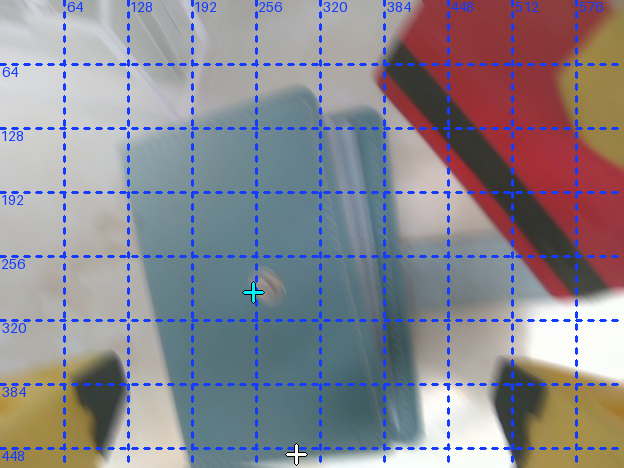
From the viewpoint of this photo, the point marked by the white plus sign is 114 mm away.
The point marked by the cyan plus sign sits 112 mm from the camera.
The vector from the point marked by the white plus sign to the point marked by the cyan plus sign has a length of 50 mm.
